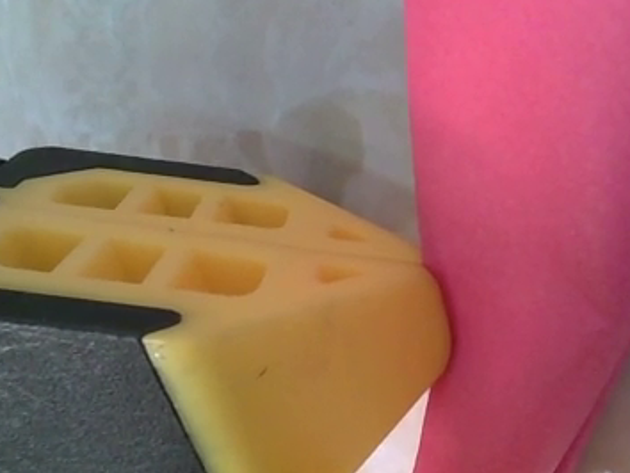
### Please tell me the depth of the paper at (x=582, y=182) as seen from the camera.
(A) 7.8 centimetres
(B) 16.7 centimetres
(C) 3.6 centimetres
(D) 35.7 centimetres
A

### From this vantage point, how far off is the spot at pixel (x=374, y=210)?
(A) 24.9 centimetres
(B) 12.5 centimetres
B

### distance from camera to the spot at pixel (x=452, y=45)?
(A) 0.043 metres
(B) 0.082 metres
B

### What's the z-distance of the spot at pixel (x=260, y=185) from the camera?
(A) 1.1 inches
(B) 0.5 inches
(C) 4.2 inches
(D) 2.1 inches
C

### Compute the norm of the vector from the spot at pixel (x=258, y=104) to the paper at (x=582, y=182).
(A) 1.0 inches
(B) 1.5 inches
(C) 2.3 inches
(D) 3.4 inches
D

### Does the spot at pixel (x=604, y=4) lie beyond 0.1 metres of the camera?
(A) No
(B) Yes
A

